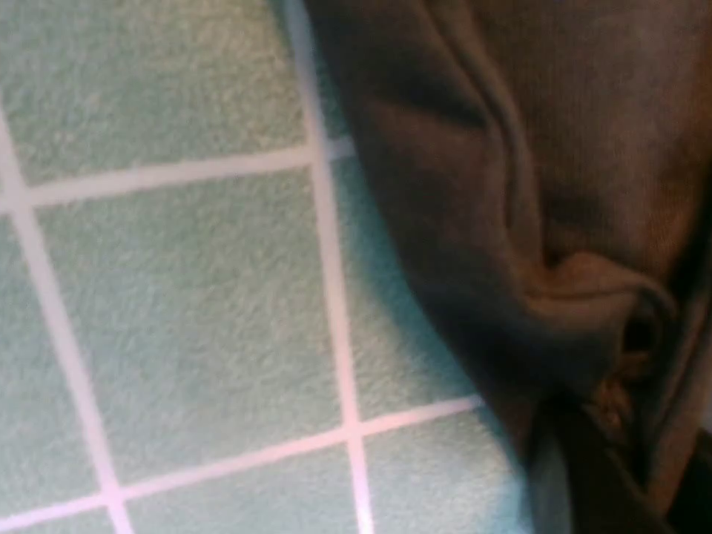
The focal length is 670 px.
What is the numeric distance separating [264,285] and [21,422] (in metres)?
0.041

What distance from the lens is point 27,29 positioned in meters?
0.080

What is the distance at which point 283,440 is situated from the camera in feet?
0.362

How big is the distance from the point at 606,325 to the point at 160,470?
73 millimetres

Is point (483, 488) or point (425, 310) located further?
point (483, 488)

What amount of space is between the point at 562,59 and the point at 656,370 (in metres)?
0.051

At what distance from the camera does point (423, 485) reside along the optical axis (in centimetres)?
12.1

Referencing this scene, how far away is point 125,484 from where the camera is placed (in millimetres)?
106

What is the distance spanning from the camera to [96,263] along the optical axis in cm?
9.2

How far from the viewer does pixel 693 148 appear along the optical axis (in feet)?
0.343

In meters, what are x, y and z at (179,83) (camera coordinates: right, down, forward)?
(-0.022, -0.023, 0.086)

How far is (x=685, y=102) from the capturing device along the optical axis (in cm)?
10.1

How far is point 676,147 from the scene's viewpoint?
0.339 ft

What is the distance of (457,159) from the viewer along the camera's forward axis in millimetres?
92

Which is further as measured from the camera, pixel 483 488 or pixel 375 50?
pixel 483 488

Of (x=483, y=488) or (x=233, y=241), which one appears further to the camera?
(x=483, y=488)

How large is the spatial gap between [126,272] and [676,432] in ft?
0.272

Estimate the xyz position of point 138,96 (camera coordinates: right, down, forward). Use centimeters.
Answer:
(-2.8, -2.2, 8.6)

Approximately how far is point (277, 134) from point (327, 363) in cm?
3.7

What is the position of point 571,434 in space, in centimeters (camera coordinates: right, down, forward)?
(3.1, 2.4, 9.6)
